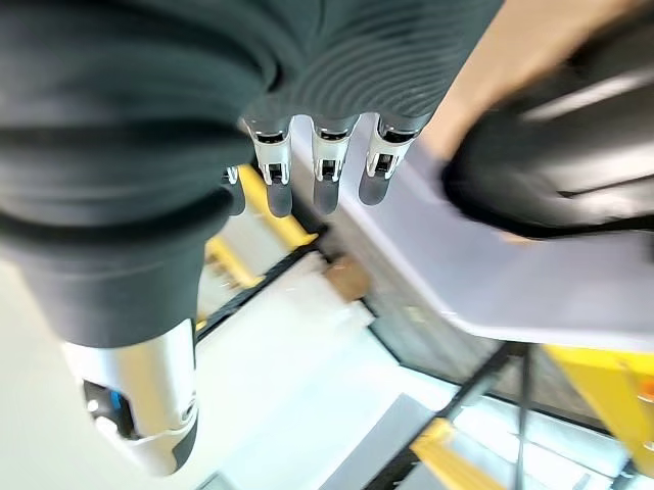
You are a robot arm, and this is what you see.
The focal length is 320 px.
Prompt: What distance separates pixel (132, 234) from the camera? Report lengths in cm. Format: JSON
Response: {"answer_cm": 5.5}

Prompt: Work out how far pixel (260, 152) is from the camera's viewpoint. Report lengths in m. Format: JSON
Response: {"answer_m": 0.146}

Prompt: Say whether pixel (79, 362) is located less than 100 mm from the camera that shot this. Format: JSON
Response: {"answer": true}

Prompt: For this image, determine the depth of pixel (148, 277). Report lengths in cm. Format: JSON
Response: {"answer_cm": 6.2}

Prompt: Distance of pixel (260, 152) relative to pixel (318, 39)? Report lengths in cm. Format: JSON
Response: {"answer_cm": 8.8}

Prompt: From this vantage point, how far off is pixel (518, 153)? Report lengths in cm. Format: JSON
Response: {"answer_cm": 25.2}

